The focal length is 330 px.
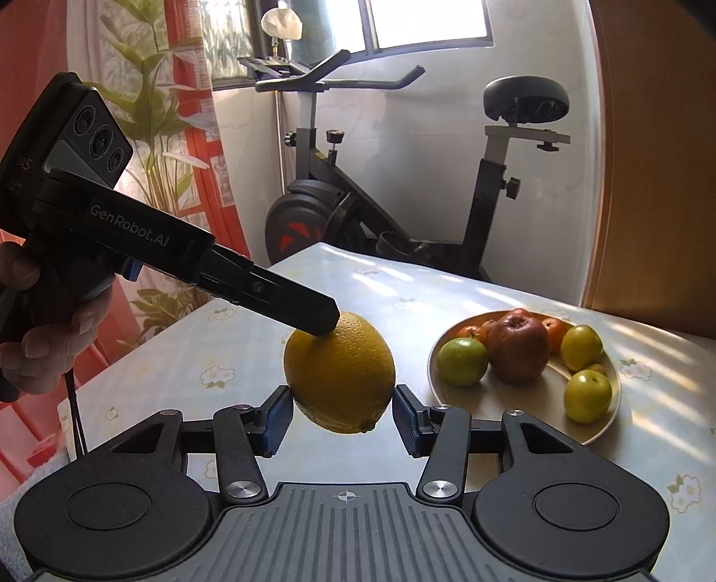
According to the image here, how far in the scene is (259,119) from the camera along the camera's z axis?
47.12 inches

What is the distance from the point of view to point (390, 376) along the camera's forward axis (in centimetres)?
14.1

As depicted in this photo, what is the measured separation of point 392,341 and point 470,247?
21.61 inches

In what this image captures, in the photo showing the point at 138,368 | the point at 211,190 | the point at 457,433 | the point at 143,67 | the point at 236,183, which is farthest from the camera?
the point at 236,183

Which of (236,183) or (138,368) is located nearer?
(138,368)

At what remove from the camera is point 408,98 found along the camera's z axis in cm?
95.4

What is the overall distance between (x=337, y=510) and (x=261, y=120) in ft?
4.820

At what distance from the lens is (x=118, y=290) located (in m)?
0.673

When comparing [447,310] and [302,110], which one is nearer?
[447,310]

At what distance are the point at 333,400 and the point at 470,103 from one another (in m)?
1.074

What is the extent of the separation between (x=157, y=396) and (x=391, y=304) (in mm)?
329

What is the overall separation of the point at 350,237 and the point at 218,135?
50.7 centimetres

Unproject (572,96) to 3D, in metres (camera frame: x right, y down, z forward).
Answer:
(0.657, -0.618, 0.635)

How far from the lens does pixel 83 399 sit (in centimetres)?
35.4

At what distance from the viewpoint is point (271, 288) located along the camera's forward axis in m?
0.134

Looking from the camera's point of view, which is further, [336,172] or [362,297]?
[336,172]

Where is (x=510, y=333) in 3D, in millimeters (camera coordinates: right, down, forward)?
(151, 19, 276)

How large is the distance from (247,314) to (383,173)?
2.984ft

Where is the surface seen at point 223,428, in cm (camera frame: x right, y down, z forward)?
(-3.2, 3.1, 8.3)

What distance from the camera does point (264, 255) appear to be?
4.591 feet

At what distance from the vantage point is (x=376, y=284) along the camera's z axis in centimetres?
51.3

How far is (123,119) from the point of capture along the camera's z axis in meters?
0.554

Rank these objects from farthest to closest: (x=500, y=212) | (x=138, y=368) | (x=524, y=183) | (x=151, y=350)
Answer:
(x=500, y=212) > (x=524, y=183) > (x=151, y=350) > (x=138, y=368)
